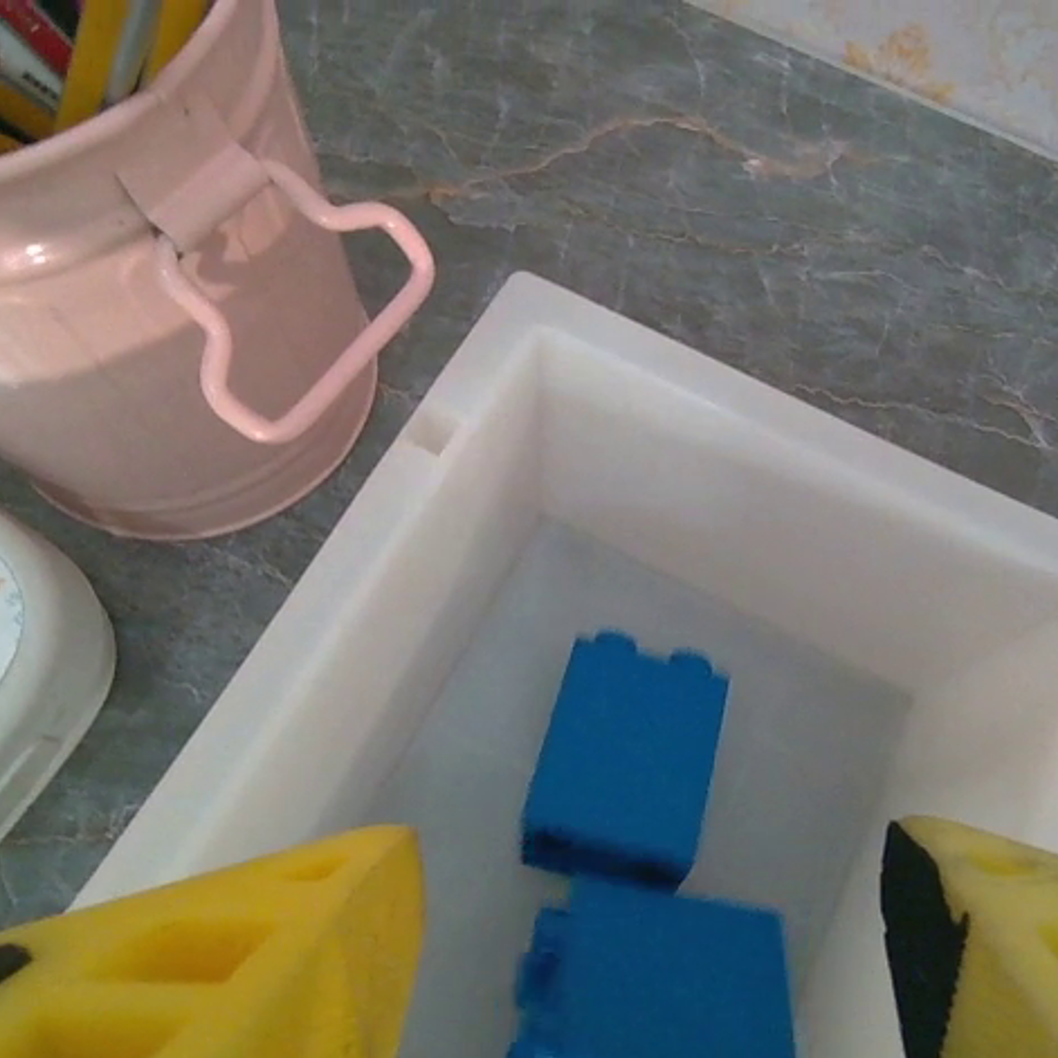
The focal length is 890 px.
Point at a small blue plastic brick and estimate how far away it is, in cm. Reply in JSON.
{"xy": [614, 807], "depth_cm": 16.3}
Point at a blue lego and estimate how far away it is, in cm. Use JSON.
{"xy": [600, 971], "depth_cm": 14.2}
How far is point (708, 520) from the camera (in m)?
0.175
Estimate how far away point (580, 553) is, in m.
0.212
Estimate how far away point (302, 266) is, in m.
0.168
